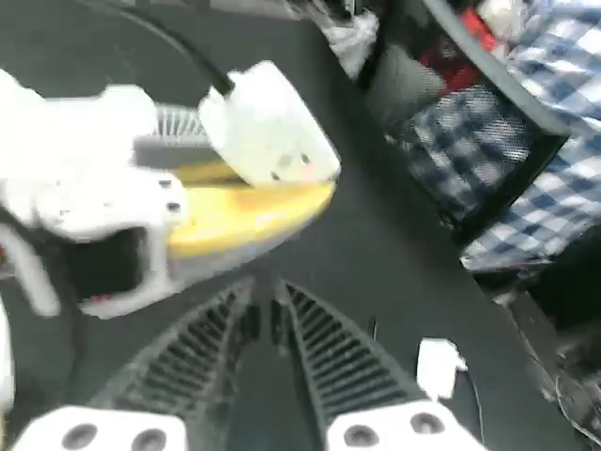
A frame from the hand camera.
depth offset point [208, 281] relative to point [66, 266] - 27.4 cm
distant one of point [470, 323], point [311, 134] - point [470, 323]
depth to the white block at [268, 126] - 13.6 cm
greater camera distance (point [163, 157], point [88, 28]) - point [88, 28]
